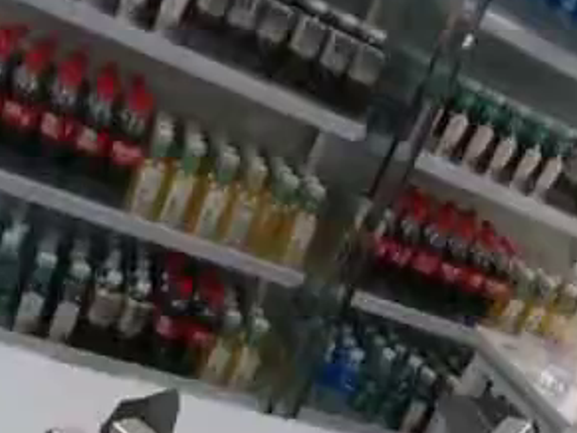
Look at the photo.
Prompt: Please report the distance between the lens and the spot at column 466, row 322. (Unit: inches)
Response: It's roughly 65.8 inches from the lens.

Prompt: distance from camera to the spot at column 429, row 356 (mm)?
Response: 1797 millimetres, roughly.

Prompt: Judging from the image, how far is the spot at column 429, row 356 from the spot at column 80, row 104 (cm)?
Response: Roughly 111.8 centimetres in a straight line.

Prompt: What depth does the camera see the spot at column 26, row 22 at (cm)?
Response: Roughly 151.3 centimetres from the viewpoint.

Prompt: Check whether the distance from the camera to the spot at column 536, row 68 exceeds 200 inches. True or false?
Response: False

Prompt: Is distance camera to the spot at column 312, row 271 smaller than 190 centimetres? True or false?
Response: True

